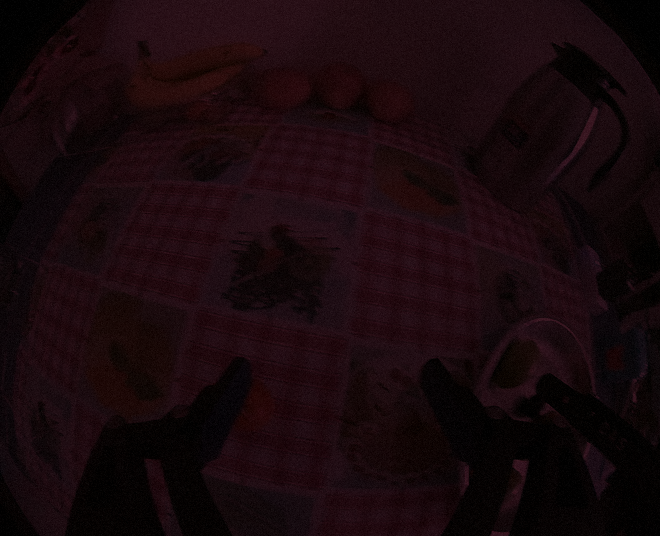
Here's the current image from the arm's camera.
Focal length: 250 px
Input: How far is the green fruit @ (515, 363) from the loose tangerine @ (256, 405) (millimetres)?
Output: 207 mm
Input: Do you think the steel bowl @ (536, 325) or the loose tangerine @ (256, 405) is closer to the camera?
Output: The loose tangerine
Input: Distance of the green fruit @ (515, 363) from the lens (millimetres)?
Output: 171 mm
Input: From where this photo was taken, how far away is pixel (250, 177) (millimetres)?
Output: 235 mm
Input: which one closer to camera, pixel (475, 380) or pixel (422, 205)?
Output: Pixel (475, 380)
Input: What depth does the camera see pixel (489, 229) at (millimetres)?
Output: 257 mm
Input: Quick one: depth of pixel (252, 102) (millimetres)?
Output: 299 mm
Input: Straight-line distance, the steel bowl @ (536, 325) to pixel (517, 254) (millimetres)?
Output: 105 mm
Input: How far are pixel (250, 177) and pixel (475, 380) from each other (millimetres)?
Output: 295 mm
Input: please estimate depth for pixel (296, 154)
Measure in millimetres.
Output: 254 mm
